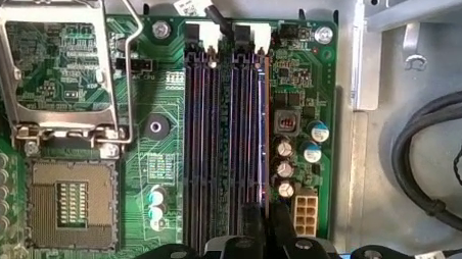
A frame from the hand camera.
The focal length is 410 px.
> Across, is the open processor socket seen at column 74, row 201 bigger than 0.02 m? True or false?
true
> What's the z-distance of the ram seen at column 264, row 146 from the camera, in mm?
172 mm
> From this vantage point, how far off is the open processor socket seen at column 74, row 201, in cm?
18.4 cm
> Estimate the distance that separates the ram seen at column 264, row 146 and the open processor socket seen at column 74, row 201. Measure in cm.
9.1 cm
